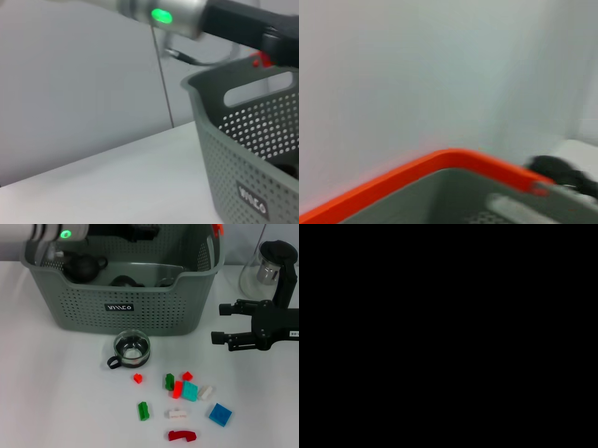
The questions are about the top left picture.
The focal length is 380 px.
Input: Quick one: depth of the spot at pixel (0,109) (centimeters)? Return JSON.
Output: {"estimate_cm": 77.1}
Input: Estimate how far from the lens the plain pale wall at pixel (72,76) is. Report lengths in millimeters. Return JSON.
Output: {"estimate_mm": 782}
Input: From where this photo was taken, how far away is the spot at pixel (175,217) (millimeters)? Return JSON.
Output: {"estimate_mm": 547}
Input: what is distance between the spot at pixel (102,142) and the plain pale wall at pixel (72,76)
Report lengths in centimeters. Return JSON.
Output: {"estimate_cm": 16.2}
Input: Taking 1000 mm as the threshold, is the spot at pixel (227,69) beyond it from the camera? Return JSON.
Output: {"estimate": false}
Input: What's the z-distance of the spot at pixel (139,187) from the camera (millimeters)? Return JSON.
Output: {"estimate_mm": 644}
